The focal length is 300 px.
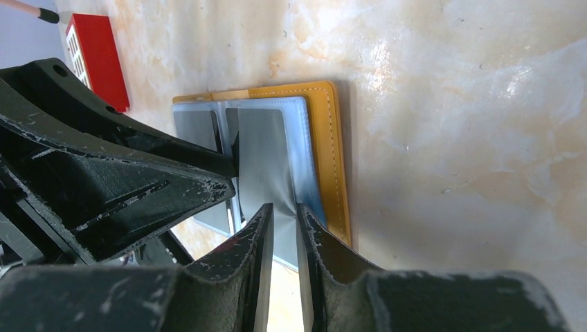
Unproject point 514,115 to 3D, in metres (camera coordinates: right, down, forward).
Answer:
(0.062, -0.015, 0.083)

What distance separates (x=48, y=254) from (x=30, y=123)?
0.214ft

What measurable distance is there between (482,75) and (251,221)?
0.090 metres

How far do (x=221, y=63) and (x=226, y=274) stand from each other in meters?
0.149

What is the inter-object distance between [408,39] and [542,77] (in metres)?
0.040

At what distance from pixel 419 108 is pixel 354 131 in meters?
0.029

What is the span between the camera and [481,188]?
0.094 meters

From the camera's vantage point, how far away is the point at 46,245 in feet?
0.481

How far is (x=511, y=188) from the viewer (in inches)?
3.47

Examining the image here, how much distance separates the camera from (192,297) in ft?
0.116

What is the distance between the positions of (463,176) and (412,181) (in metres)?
0.018

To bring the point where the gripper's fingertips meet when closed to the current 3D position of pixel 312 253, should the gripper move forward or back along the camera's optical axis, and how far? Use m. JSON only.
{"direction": "back", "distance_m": 0.063}

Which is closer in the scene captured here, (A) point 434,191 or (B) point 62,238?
(A) point 434,191

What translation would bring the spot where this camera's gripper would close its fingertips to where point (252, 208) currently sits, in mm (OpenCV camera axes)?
(-21, 4, 31)

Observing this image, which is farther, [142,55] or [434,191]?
[142,55]

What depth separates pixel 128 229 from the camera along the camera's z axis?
0.528 feet

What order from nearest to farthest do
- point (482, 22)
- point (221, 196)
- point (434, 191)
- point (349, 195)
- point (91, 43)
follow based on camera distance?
1. point (482, 22)
2. point (434, 191)
3. point (349, 195)
4. point (221, 196)
5. point (91, 43)

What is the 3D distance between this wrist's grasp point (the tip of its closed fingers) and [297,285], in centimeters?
5.9

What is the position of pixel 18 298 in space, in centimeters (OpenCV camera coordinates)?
(-2.9, 1.4, 3.1)

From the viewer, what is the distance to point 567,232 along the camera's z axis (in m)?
0.081

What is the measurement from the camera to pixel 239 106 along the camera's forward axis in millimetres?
163

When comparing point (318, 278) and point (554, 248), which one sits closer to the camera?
point (318, 278)

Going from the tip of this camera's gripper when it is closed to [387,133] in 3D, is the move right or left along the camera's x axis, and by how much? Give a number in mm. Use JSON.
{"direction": "right", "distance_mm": 40}

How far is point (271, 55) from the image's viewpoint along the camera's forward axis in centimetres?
14.9

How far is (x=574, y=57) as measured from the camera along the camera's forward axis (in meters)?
0.072

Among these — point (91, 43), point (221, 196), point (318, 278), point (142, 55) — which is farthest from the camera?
point (91, 43)

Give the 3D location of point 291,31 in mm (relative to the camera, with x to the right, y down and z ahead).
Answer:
(-1, -62, 136)
